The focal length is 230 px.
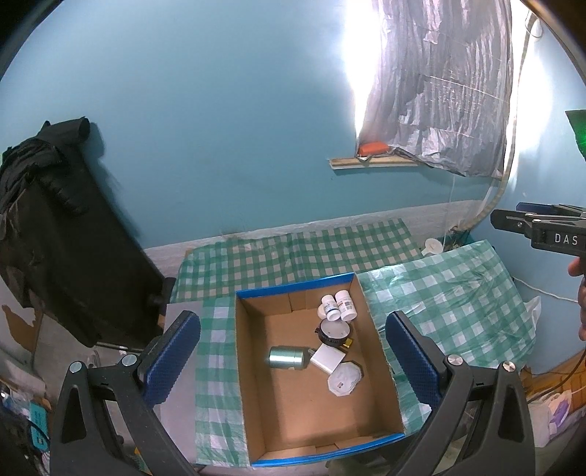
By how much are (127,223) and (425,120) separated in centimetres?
148.5

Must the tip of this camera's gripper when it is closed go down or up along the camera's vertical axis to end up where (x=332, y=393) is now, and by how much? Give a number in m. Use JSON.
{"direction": "down", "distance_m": 0.243}

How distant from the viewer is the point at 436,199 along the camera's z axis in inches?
41.11

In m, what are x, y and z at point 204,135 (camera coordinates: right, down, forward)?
(-0.314, -0.397, 0.695)

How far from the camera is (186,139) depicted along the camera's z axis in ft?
2.266

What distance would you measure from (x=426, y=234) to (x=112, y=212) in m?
1.772

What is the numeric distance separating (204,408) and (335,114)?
0.939 metres

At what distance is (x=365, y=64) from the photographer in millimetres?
567

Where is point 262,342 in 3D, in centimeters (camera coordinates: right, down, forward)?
(-6.1, 20.0, 43.6)

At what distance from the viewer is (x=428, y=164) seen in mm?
795

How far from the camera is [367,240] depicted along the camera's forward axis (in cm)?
103.7

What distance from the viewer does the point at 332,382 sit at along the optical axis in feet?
1.154

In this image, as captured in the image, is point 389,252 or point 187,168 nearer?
point 187,168

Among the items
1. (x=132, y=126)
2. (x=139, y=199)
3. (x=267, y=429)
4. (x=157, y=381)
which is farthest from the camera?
(x=139, y=199)

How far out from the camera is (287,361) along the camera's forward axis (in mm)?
370

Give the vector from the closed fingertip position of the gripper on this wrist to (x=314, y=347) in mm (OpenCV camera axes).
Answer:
(47, 169, 290)

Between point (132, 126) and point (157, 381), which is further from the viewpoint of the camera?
point (132, 126)

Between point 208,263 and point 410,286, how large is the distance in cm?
87.8

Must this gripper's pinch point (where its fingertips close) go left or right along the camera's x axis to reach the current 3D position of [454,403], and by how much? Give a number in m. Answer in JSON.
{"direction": "right", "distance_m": 0.052}

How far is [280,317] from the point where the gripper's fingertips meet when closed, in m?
0.363

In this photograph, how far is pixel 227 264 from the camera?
1023 millimetres

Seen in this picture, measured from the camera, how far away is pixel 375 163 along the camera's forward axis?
82.4cm

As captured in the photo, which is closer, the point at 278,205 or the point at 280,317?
the point at 280,317

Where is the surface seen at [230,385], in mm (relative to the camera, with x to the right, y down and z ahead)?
(-122, 278, 374)

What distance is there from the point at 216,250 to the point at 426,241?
1.156 m

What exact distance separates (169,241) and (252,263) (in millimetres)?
464

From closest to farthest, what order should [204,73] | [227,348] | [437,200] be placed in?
[227,348] → [204,73] → [437,200]
